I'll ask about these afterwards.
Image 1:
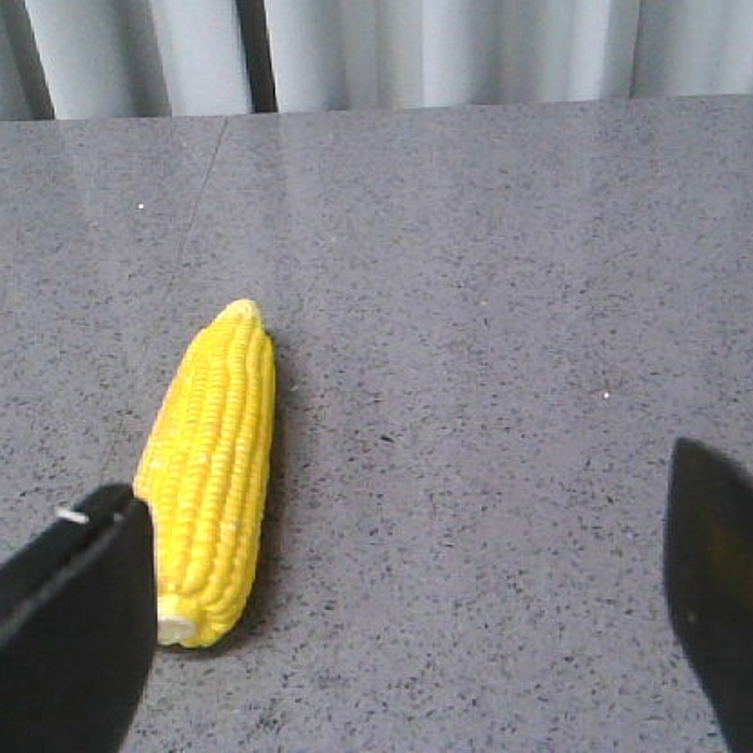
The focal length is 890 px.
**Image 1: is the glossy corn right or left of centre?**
Left.

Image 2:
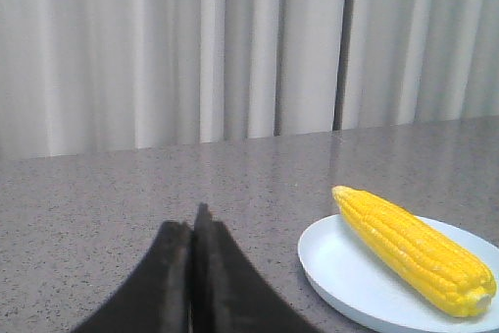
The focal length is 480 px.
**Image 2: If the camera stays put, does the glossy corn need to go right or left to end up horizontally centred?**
Left.

